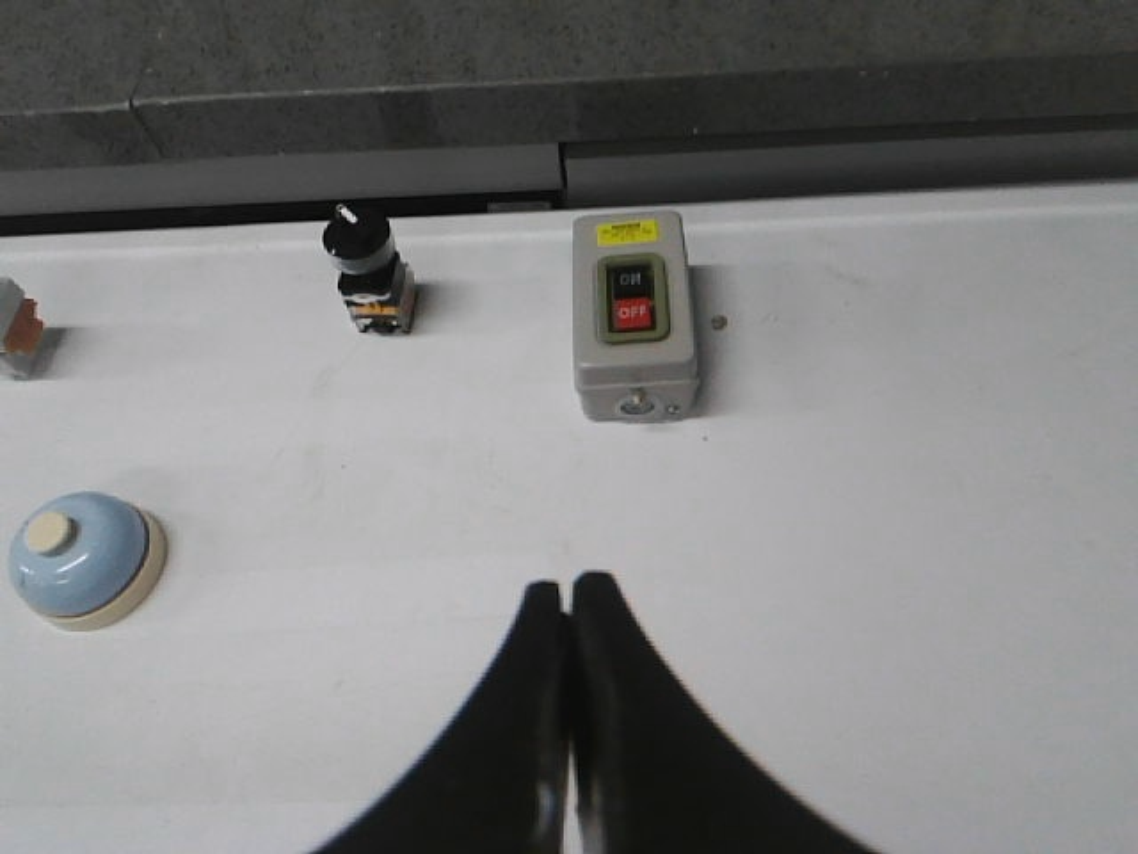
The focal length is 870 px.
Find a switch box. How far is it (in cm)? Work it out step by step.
Position in the image: (633, 324)
Opposite edges: (629, 215), (638, 420)
Span in pixels = sqrt((638 - 629)^2 + (420 - 215)^2) = 205 px
Real span: about 10.5 cm
Distance from the camera = focal length * real span / span in pixels = 870 * 10.5 / 205 = 44.6 cm
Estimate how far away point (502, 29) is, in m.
0.472
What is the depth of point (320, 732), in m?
0.369
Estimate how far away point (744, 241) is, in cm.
50.0
